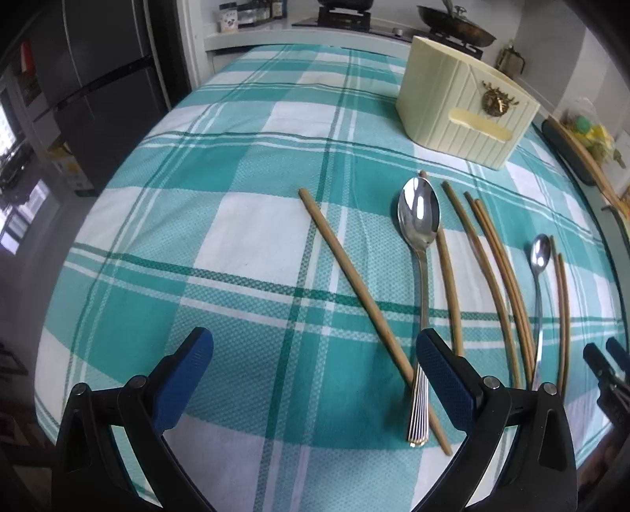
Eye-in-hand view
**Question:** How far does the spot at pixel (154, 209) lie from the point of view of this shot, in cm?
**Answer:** 18.6 cm.

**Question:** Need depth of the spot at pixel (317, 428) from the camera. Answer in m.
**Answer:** 0.117 m.

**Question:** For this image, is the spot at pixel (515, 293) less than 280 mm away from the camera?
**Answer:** Yes.

